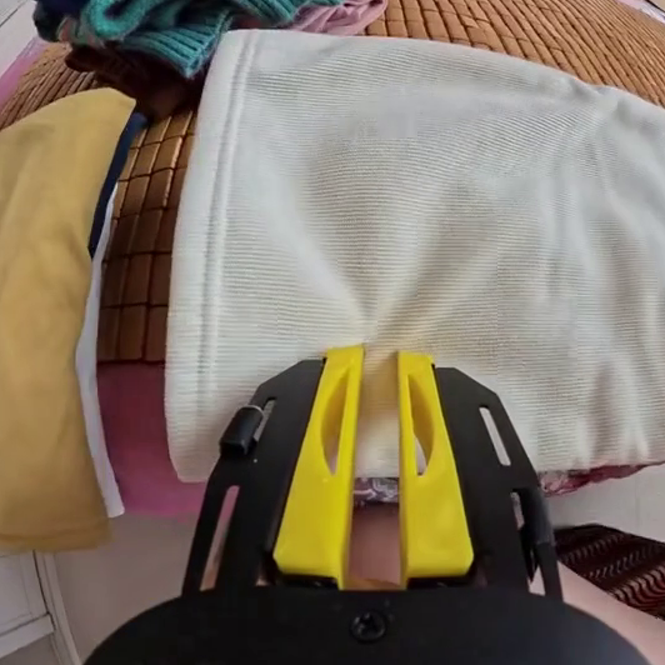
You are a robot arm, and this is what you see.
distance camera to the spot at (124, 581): 567 millimeters
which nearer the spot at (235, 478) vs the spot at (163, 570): the spot at (235, 478)
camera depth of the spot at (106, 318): 211 millimeters
